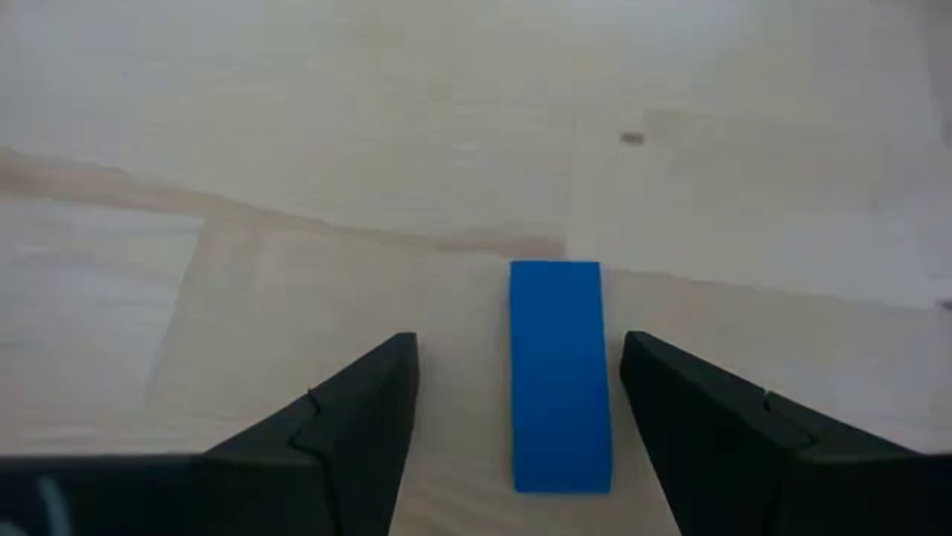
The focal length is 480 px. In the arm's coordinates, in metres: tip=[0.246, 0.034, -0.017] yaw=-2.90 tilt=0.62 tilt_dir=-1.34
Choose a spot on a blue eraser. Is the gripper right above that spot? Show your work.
Blue eraser: pixel (561, 374)
Going straight down, the gripper lands at: (524, 356)
Gap right in the picture ≈ 0.007 m
Gap up in the picture ≈ -0.005 m
Picture right, in the arm's axes = (cos(yaw), sin(yaw)) = (cos(-2.90), sin(-2.90)) = (-0.971, -0.239)
Picture up, in the arm's axes = (-sin(yaw), cos(yaw)) = (0.239, -0.971)
Move = gap right · picture right + gap up · picture up = 0.007 · (-0.971, -0.239) + (-0.005) · (0.239, -0.971) = (-0.008, 0.003) m
Goal = tip + move = (0.246, 0.034) + (-0.008, 0.003) = (0.238, 0.037) m
Distance to move = √((-0.008)² + 0.003²) = 0.009 m
Lined up (within 0.02 m)? 0.009 < 0.02, so yes
